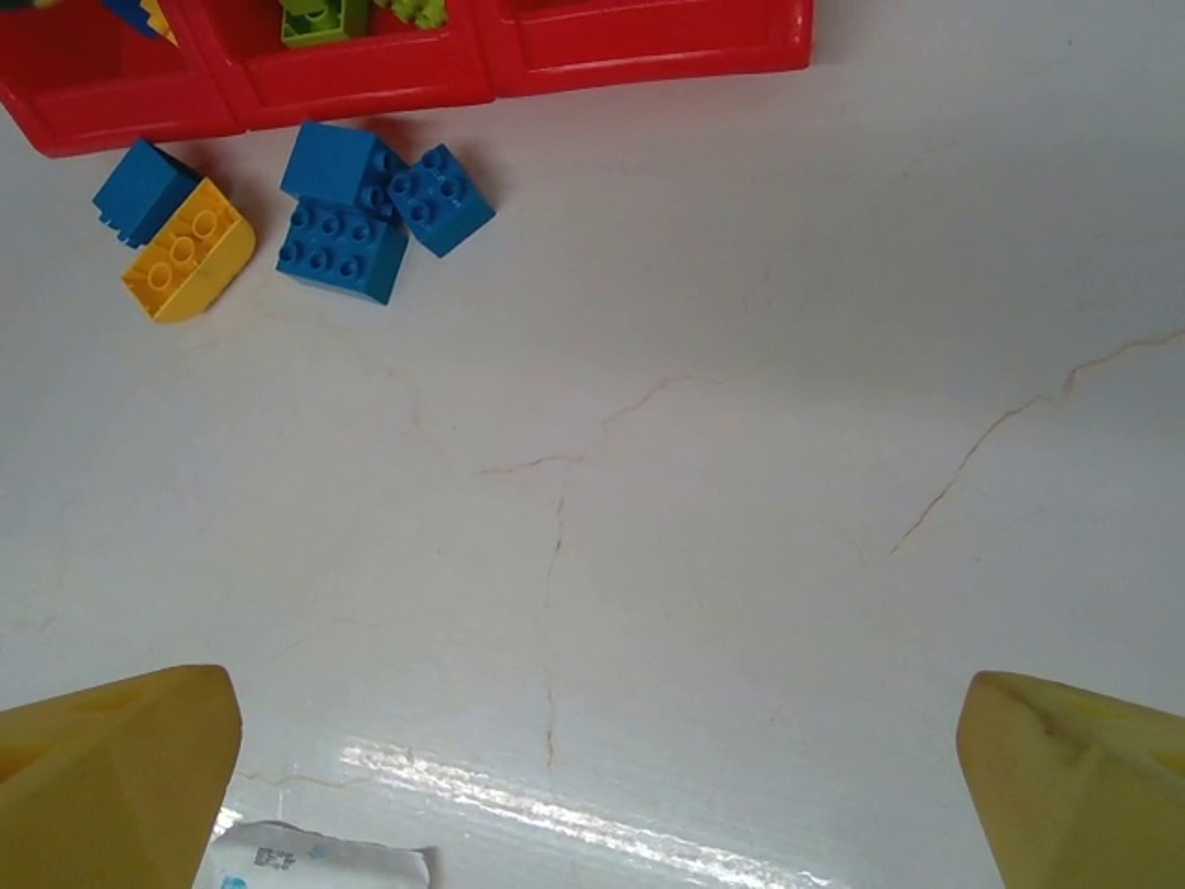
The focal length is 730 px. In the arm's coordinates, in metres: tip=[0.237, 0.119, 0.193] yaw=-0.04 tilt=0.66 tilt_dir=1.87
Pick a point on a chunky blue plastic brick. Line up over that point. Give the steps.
Chunky blue plastic brick: pixel (437, 199)
Where the gripper would land: (721, 609)
Error right in the picture ≈ -0.111 m
Error up in the picture ≈ 0.164 m
Picture right, in the arm's axes = (cos(yaw), sin(yaw)) = (cos(-0.04), sin(-0.04)) = (0.999, -0.040)
Picture up, in the arm's axes = (-sin(yaw), cos(yaw)) = (0.040, 0.999)
Move = error right × picture right + error up × picture up = -0.111 × (0.999, -0.040) + 0.164 × (0.040, 0.999) = (-0.104, 0.168) m
Target = tip + move = (0.237, 0.119) + (-0.104, 0.168) = (0.133, 0.287) m
Length of the move = √((-0.104)² + 0.168²) = 0.198 m
Lined up before moving (within 0.02 m)? 0.198 ≥ 0.02, so no
